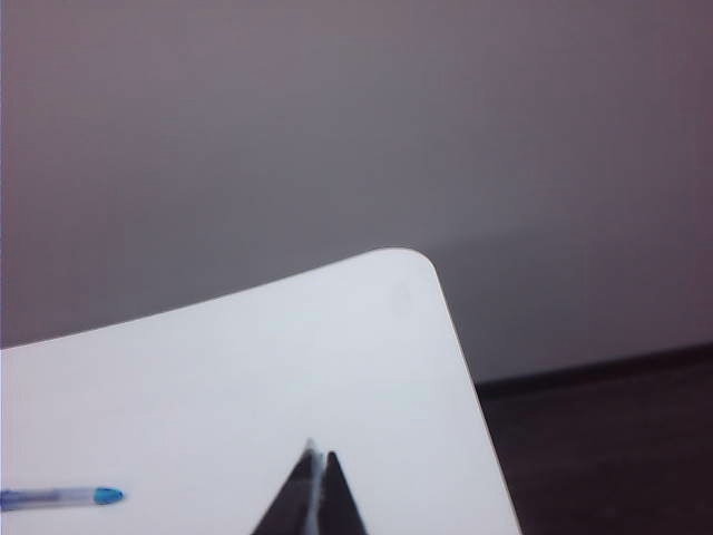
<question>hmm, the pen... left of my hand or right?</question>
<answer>left</answer>
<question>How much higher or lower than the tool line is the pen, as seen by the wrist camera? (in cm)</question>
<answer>down by 24.8 centimetres</answer>
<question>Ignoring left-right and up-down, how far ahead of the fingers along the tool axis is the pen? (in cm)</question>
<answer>15.1 centimetres</answer>
